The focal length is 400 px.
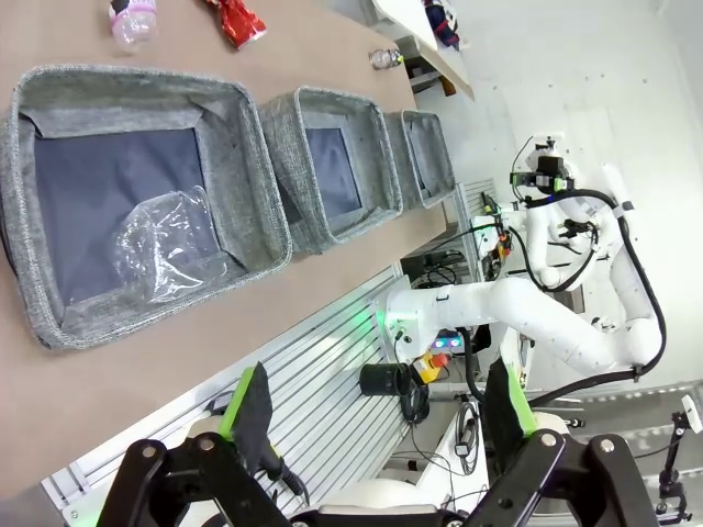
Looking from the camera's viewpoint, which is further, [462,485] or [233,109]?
[462,485]

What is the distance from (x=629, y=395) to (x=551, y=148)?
155.16 inches

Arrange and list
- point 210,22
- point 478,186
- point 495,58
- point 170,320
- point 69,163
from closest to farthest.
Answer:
point 69,163
point 170,320
point 210,22
point 478,186
point 495,58

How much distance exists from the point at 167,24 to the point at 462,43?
3.550 meters

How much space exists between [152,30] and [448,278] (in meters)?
2.232

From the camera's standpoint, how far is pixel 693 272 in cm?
275.5

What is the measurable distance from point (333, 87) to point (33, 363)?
69.0 centimetres

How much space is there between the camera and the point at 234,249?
1.516 ft

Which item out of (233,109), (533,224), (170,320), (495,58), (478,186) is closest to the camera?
(170,320)

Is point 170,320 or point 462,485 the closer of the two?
point 170,320

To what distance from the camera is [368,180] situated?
0.750 meters

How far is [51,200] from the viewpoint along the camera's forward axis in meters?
0.281

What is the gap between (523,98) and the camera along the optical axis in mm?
3143

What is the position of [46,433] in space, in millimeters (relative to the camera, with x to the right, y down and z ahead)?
(-268, 142, 249)

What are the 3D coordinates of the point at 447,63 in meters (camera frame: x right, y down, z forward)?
(0.550, -1.241, 2.141)

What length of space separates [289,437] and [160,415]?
0.280m

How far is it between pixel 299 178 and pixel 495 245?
184.3 centimetres

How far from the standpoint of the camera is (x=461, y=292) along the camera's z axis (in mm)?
981

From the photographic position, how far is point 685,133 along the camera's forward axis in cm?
244.1

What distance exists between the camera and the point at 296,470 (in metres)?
0.708

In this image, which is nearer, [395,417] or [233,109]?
[233,109]

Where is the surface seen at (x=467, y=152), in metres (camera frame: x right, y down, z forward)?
(1.052, -1.111, 3.572)

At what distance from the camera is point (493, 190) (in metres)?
2.764
